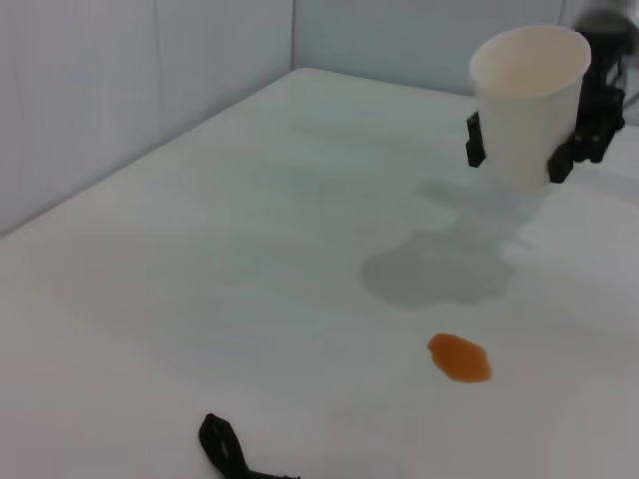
Identify whichever of the point at 282,272 and the point at 115,328 lies farther from the camera. Answer: The point at 282,272.
What's the distance between the point at 548,19 and the point at 26,129? Answer: ~0.667 m
How far back from the lens is the point at 548,19? Answer: I'd say 0.815 m.
Quick one: the point at 26,129 or the point at 112,88, which is farther out from the camera? Answer: The farther one is the point at 112,88.
Let me know the depth of the point at 129,225. Answer: I'd estimate 0.505 m.
